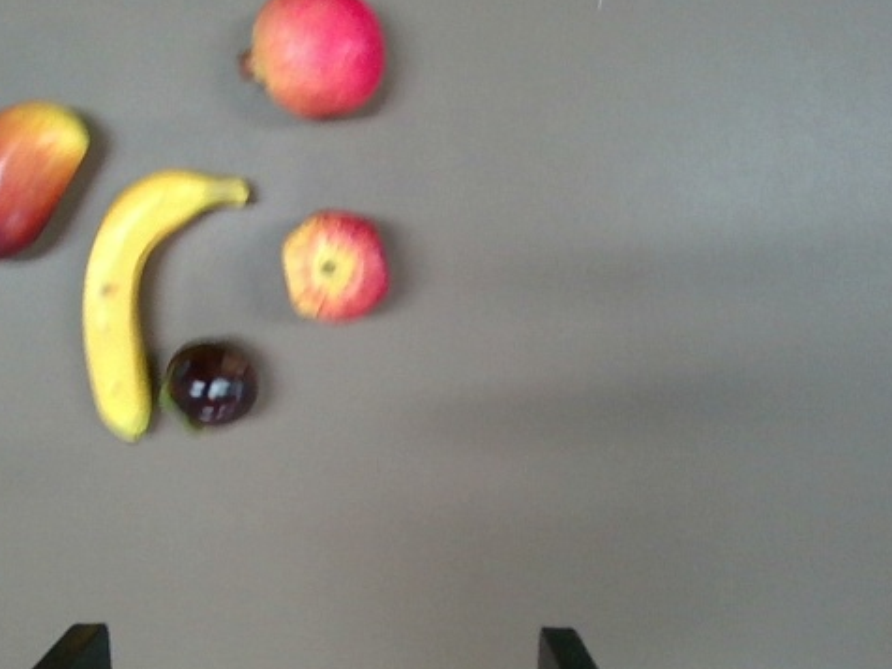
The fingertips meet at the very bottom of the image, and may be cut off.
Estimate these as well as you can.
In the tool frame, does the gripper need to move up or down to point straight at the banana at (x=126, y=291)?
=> Move up.
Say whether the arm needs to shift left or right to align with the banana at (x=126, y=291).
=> For the banana at (x=126, y=291), it's left.
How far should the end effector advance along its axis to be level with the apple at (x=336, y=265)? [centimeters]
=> I'd say 28.5 centimeters.
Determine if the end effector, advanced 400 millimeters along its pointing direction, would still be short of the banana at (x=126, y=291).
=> no
